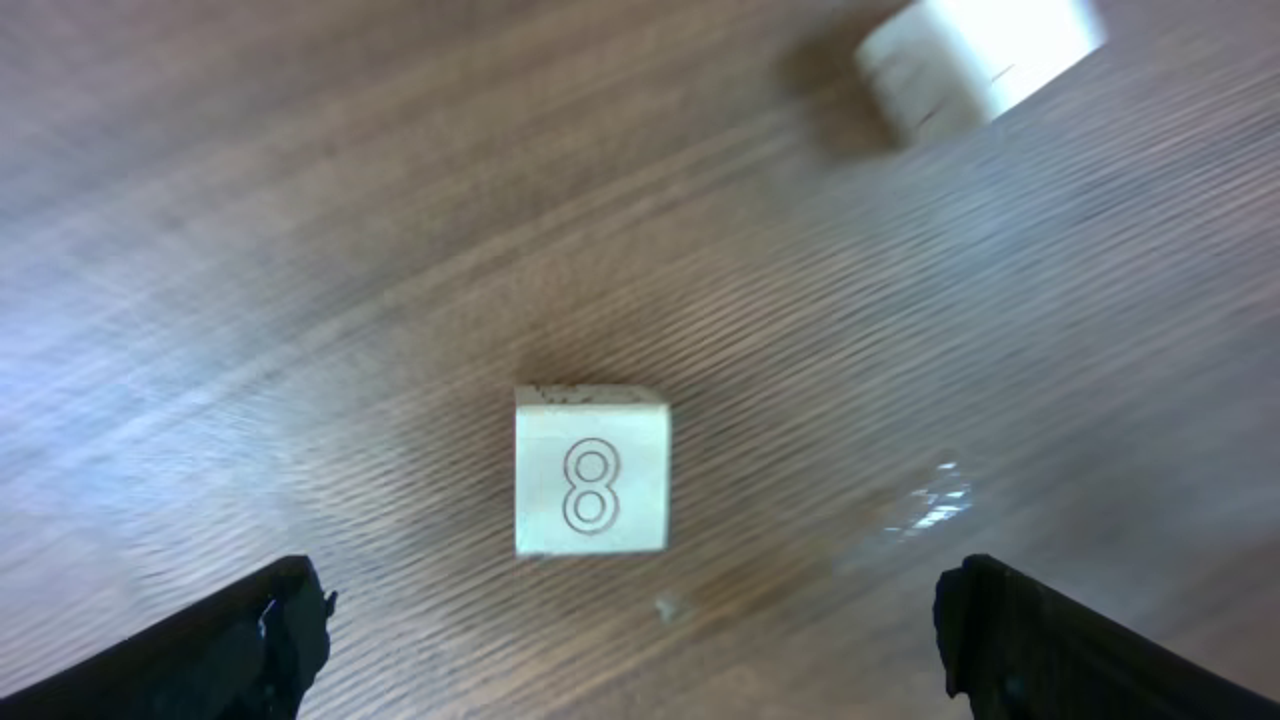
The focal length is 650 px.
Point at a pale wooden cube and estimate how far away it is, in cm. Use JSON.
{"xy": [593, 429], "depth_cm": 12.8}
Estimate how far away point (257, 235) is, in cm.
14.2
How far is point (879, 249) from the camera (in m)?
0.17
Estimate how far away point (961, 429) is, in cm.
18.0
